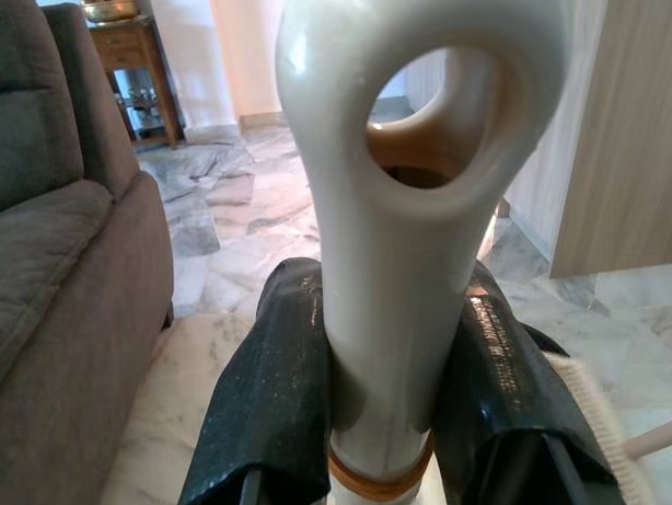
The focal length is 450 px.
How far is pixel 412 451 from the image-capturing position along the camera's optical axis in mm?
83

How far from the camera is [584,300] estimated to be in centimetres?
122.9

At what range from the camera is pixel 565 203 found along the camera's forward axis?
1.184m

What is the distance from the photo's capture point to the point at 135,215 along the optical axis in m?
0.990

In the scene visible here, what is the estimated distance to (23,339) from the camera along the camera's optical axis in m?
0.610

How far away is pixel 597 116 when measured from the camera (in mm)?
1043

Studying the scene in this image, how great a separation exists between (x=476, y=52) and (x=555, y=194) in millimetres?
1317

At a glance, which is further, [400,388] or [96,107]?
[96,107]

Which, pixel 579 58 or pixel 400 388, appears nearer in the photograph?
pixel 400 388

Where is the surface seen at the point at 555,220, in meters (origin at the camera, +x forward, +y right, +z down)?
(1.247, 0.622, -0.090)

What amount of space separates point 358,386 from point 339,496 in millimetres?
35

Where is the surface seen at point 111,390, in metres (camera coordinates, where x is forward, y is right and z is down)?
(0.831, -0.416, 0.255)

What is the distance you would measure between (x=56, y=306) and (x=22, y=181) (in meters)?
0.280

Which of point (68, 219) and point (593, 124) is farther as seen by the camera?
point (593, 124)

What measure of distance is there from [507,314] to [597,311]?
1.309 meters

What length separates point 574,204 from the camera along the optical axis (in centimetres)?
118.0

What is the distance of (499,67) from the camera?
0.063 metres
